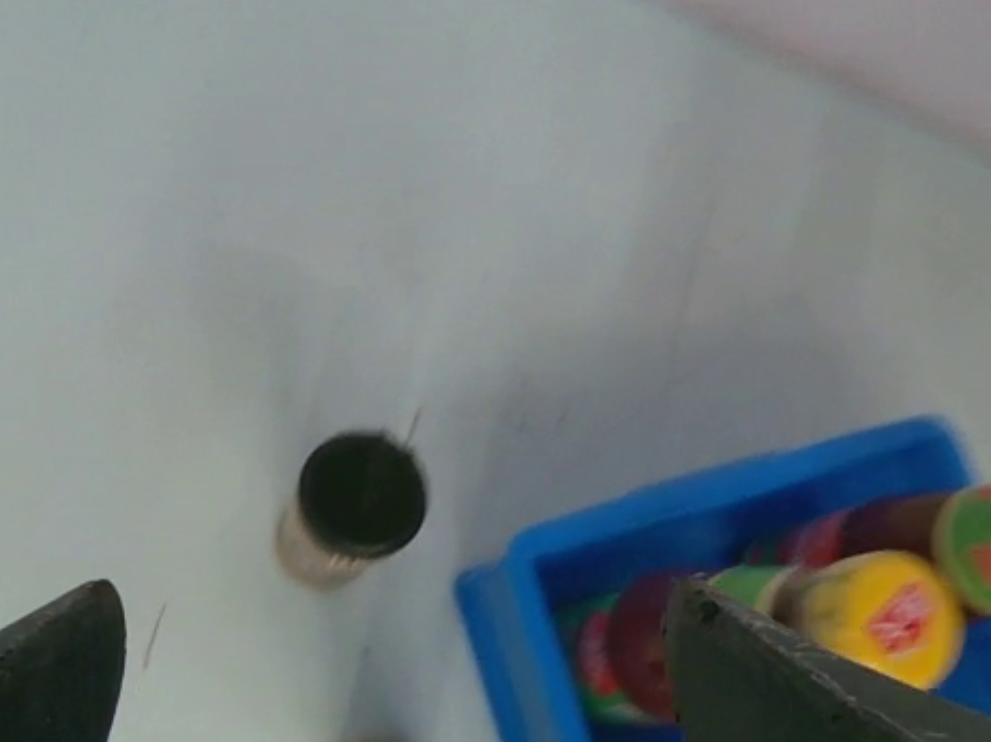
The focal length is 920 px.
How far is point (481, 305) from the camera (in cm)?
42.5
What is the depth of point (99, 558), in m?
0.37
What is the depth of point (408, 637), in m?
0.39
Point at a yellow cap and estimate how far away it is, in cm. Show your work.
Position in the image: (880, 607)
Edges: (814, 578), (962, 641)
Size in the image = √((962 - 814)² + (641 - 578)²) = 161 px
Physical size ≈ 3.7 cm
Depth = focal length × physical size / size in the image = 920 × 3.7 / 161 = 21.1 cm
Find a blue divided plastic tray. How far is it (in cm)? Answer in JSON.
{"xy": [779, 479], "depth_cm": 34.3}
